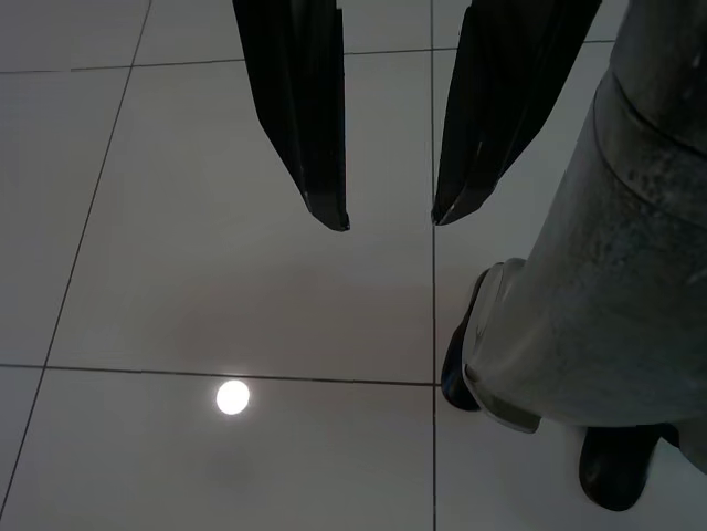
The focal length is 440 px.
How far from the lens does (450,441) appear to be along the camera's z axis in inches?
21.99

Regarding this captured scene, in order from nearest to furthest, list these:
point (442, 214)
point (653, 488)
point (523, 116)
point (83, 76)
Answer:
point (523, 116) < point (442, 214) < point (653, 488) < point (83, 76)

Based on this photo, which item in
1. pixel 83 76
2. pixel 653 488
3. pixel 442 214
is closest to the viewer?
pixel 442 214

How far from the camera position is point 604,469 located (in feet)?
1.67

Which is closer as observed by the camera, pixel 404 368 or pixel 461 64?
pixel 461 64

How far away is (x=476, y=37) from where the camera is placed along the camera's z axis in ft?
0.24

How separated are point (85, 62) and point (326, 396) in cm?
79.4

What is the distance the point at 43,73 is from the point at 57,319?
1.748ft

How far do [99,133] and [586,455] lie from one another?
913mm

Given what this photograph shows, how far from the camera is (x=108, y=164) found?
77.0cm

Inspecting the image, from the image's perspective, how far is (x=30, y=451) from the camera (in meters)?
0.60

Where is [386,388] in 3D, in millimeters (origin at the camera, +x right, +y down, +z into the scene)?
(45, 156, 587)

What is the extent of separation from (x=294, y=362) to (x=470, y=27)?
1.873 ft

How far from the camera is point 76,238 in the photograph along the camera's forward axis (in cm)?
70.5

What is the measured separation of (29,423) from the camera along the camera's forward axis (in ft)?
2.02

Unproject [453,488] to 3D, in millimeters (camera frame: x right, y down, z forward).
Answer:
(126, 270, 543)

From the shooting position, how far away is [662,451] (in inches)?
20.82

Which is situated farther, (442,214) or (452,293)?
(452,293)

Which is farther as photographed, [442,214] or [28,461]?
[28,461]

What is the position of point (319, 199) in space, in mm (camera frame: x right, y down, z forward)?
(-7, -14, 88)

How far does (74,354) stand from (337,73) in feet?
2.32

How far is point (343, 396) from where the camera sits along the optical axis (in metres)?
0.59
